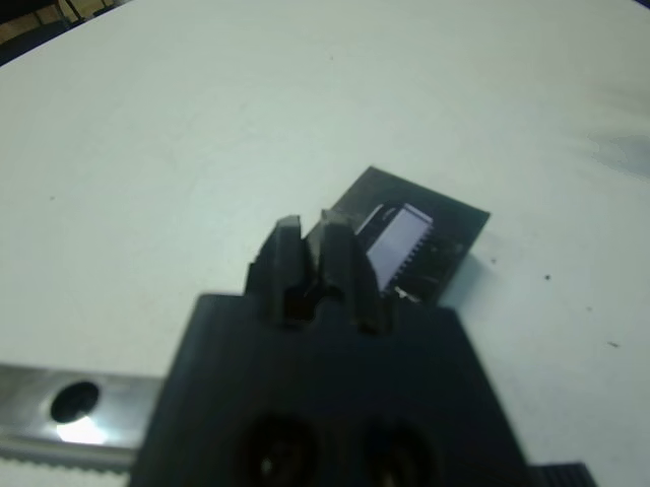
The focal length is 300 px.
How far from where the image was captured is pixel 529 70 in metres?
0.185

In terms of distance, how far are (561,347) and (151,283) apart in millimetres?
164

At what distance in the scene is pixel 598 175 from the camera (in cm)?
13.7

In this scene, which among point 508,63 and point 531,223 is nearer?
point 531,223

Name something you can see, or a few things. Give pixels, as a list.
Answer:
- lid (401, 245)

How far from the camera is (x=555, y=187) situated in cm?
13.7

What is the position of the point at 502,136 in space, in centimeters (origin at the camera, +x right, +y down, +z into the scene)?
(10.3, -5.7, 15.8)

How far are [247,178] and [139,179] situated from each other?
6.8 centimetres

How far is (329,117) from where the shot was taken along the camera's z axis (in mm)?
186

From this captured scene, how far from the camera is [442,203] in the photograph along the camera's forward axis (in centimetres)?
11.4

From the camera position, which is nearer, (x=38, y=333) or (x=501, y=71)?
(x=38, y=333)

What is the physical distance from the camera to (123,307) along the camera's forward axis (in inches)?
5.26

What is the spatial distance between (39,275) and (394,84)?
23.1cm

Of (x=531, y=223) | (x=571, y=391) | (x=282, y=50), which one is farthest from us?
(x=282, y=50)

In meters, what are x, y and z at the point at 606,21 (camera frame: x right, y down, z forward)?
(0.224, -0.167, 0.209)

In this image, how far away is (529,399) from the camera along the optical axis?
3.76 inches

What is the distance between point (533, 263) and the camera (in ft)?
0.392

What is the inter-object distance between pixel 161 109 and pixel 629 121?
286mm
